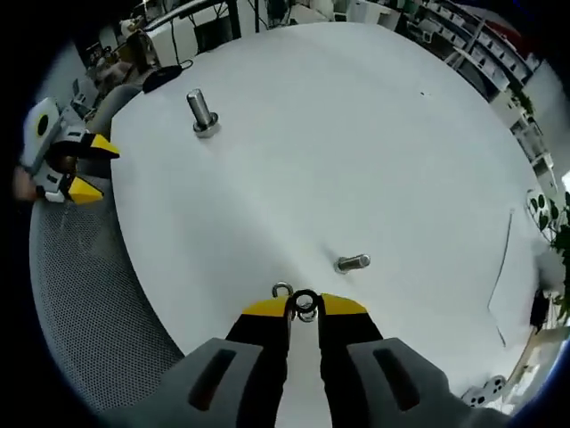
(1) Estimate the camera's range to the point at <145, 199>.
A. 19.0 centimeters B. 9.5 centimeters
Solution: A.
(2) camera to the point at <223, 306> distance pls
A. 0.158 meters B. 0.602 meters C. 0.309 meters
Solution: A.
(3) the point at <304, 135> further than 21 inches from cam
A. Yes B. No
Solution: B.
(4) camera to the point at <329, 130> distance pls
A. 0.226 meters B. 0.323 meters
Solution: A.
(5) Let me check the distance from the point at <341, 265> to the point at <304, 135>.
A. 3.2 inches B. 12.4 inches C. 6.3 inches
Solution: C.
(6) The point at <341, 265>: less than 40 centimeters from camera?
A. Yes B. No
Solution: A.
